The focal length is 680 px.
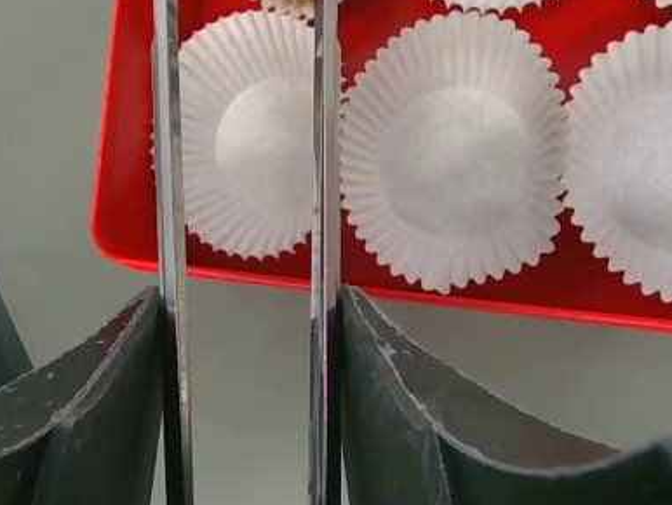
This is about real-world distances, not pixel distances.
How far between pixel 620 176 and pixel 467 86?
0.05 meters

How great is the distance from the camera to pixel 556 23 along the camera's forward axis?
222 millimetres

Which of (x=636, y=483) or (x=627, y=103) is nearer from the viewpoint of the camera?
(x=636, y=483)

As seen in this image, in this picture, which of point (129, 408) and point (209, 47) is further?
point (209, 47)

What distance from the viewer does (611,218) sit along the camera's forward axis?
0.698 ft

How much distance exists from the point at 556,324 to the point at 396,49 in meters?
0.10

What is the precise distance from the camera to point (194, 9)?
0.771ft

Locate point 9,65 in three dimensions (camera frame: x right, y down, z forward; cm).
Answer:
(-13.8, -7.9, 27.1)

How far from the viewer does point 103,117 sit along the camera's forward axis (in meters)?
0.19

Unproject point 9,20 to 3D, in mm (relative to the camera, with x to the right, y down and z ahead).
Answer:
(-139, -99, 271)

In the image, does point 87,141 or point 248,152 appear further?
point 87,141

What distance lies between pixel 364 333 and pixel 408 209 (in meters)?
0.12

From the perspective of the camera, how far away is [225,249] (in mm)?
217

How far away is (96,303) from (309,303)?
3.36 inches

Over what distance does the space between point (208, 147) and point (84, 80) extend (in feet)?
0.22

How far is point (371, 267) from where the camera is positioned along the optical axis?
22.5cm

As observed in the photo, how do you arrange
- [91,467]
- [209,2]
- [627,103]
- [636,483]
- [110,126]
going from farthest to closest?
1. [209,2]
2. [627,103]
3. [110,126]
4. [91,467]
5. [636,483]

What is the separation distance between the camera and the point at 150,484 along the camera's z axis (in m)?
0.11

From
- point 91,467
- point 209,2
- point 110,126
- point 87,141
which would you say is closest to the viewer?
point 91,467

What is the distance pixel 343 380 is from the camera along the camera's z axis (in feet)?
0.41

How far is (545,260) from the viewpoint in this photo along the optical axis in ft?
0.73

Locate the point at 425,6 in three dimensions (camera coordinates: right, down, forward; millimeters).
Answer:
(30, -83, 229)
